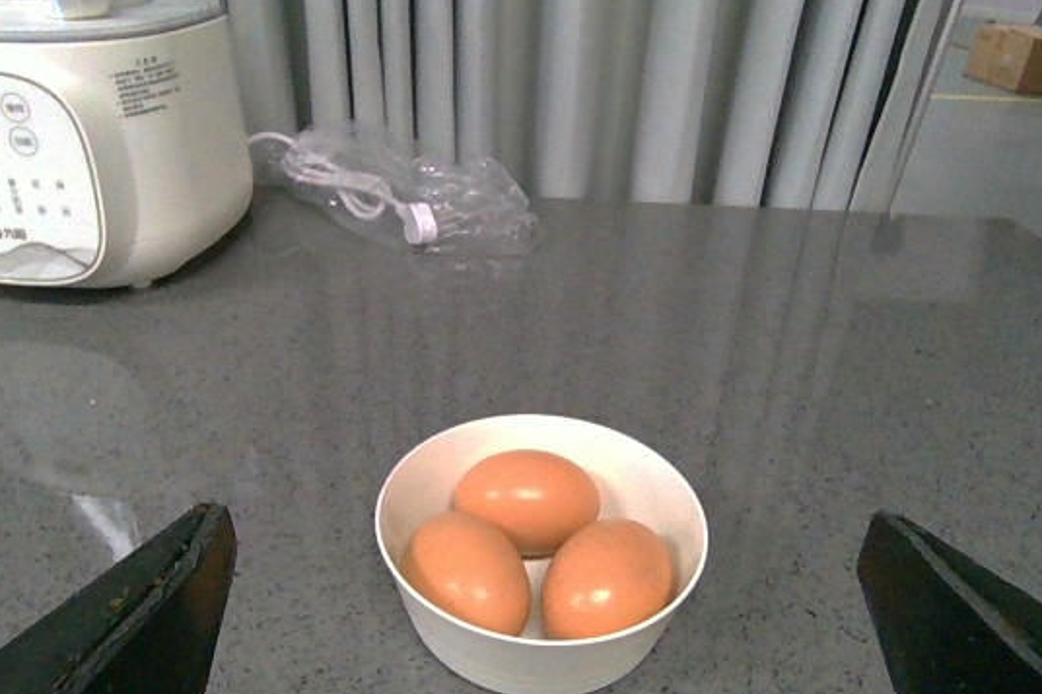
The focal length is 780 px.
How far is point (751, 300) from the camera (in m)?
0.544
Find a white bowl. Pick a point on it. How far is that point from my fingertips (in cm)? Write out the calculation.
Where the fingertips would meet: at (532, 533), depth ~ 10.0 cm
White bowl: at (543, 663), depth ~ 24.4 cm
Ahead = object depth - fingertip depth = 24.4 - 10.0 = 14.4 cm
Right of the fingertips ~ 1.5 cm
Down from the fingertips ~ 7.4 cm
Distance = sqrt(ahead**2 + right**2 + down**2) = sqrt(14.4**2 + 1.5**2 + 7.4**2) = 16.3 cm
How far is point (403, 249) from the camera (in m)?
0.614
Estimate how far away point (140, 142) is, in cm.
47.2
